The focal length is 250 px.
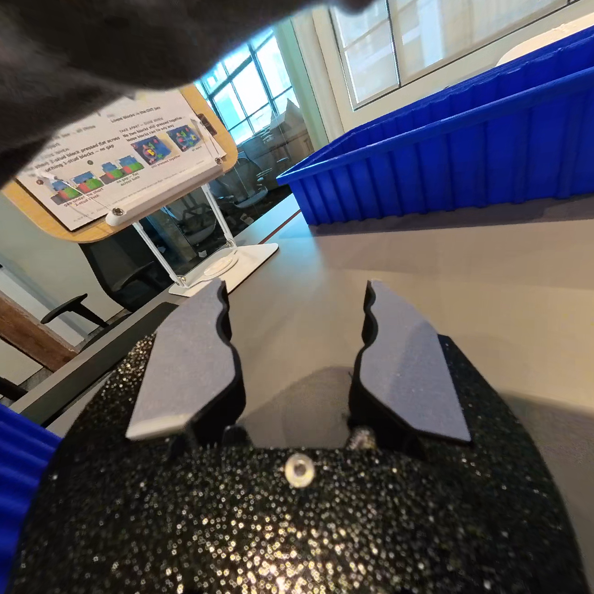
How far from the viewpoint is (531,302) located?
0.171 m

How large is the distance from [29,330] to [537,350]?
2595mm

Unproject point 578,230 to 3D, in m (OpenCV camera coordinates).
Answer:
(0.230, -0.054, 0.203)

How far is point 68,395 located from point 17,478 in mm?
208

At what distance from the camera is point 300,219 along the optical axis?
21.60 inches

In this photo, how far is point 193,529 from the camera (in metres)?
0.042

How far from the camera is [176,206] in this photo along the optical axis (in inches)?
128.30

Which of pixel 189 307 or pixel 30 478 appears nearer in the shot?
pixel 189 307

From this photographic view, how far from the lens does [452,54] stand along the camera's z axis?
289.7 centimetres

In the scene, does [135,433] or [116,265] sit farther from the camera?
[116,265]

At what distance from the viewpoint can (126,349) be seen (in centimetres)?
38.6

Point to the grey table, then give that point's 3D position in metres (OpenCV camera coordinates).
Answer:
[418,273], at (0.119, -0.023, 0.244)

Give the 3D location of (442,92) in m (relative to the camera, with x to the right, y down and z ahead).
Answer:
(0.248, -0.349, 0.424)

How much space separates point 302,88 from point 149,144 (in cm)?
436.4

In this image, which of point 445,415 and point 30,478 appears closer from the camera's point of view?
point 445,415

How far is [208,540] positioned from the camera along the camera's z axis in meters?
0.041

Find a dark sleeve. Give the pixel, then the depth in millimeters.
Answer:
(96, 48), 44 millimeters

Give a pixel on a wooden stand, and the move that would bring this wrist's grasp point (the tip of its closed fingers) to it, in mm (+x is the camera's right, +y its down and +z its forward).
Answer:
[225, 137], offset (-136, -295, 331)

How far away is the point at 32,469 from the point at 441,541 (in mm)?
292

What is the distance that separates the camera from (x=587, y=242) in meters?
0.191
